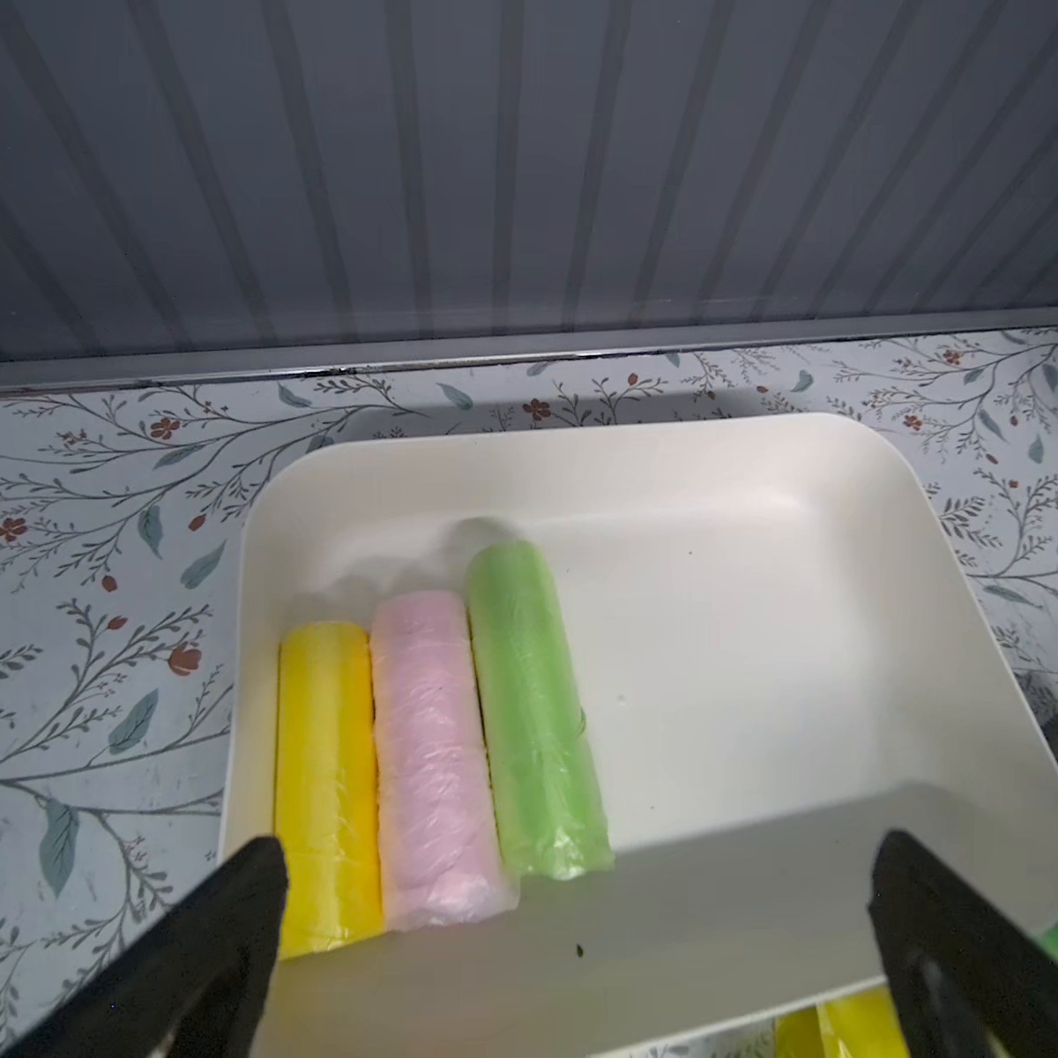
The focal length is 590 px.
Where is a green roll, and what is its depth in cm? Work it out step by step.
Position in the image: (529, 705)
Edge pixels: (483, 721), (580, 701)
Size in pixels = √((580 - 483)² + (721 - 701)²) = 99 px
Physical size ≈ 4.7 cm
Distance from the camera = focal length × physical size / size in pixels = 590 × 4.7 / 99 = 28.0 cm
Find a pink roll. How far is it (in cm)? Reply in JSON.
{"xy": [434, 752], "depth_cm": 26.4}
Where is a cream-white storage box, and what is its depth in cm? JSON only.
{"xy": [782, 569], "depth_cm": 38.9}
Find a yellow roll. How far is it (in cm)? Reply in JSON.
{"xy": [323, 778], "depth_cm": 25.6}
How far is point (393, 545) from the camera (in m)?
0.35
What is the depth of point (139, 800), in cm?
28.3
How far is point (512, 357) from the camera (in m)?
0.44
